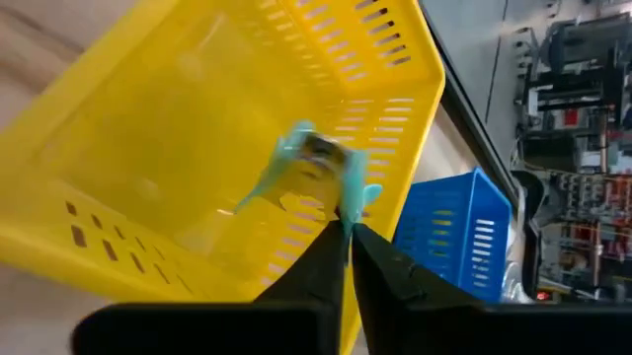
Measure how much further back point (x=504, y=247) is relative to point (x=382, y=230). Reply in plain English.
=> The distance from the camera to point (x=504, y=247) exceeds that to point (x=382, y=230) by 0.148 m.
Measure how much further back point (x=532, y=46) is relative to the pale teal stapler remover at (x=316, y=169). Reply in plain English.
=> The distance from the camera to point (x=532, y=46) exceeds that to the pale teal stapler remover at (x=316, y=169) by 2.841 m.
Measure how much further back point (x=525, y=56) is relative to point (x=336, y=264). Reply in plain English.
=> The distance from the camera to point (x=525, y=56) exceeds that to point (x=336, y=264) by 2.896 m.
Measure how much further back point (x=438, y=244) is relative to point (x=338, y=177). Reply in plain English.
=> The distance from the camera to point (x=438, y=244) exceeds that to point (x=338, y=177) by 0.118 m.
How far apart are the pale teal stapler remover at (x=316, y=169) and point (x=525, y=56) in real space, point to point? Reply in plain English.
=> The straight-line distance between the pale teal stapler remover at (x=316, y=169) and point (x=525, y=56) is 3.654 m.
